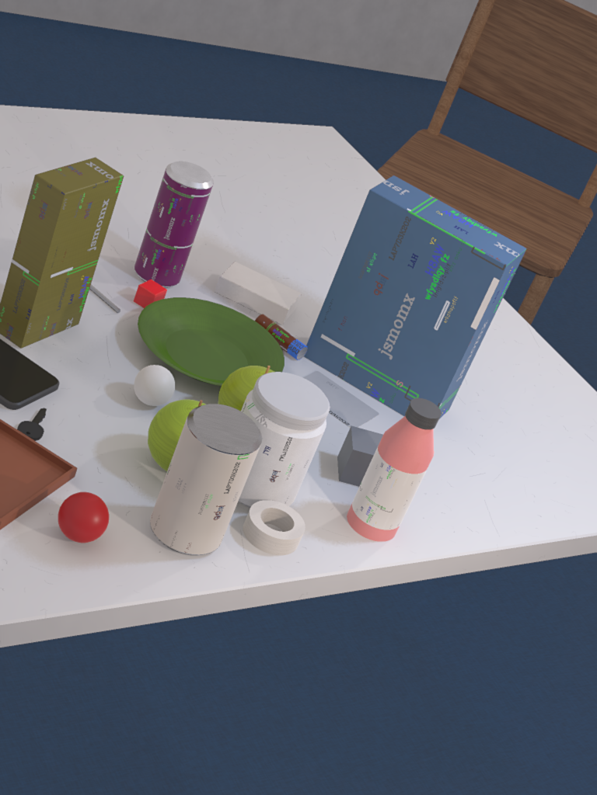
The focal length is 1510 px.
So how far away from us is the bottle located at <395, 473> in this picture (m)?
1.37 metres.

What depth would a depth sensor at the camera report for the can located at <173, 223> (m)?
1.61 metres.

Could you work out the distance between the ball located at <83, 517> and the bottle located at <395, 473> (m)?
0.29 metres.

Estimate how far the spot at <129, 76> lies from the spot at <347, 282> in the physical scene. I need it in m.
2.89 metres.

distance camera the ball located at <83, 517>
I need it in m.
1.25 metres.

